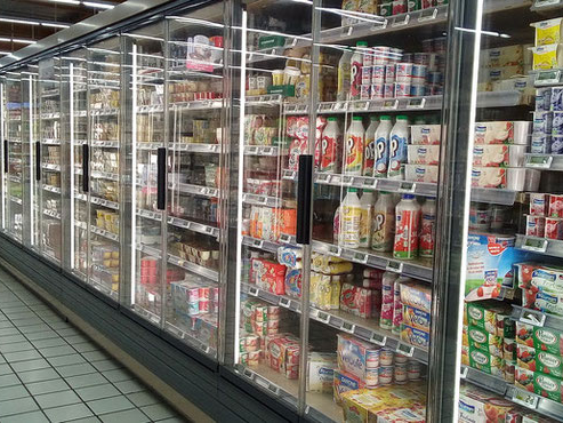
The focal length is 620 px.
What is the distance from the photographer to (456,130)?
1998mm

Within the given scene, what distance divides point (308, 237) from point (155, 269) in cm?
237

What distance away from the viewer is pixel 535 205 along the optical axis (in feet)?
6.88

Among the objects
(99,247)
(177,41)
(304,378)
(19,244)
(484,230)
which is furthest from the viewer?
(19,244)

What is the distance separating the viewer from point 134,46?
14.9 ft

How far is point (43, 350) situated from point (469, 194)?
3952 millimetres

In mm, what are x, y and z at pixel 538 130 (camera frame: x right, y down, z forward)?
(866, -271, 2053)

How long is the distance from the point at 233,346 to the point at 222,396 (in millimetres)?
266

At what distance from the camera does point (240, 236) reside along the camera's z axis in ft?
11.0

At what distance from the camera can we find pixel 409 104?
233 centimetres

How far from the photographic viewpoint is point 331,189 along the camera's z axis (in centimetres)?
297

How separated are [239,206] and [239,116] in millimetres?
483

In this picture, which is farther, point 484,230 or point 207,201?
point 207,201

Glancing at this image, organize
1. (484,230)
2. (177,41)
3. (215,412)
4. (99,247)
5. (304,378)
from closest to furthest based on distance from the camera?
(484,230)
(304,378)
(215,412)
(177,41)
(99,247)

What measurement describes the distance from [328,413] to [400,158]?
116 centimetres

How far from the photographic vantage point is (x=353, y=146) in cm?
275

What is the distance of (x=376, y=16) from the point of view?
100.0 inches

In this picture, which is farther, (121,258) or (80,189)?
(80,189)

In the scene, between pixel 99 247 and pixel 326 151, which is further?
pixel 99 247

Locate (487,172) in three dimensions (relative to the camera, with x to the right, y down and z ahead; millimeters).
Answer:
(711, -136, 2114)

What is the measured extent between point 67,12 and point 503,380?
475 inches

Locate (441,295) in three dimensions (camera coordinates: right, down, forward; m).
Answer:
(0.53, 0.28, 2.05)

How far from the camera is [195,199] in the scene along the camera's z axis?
4306 millimetres
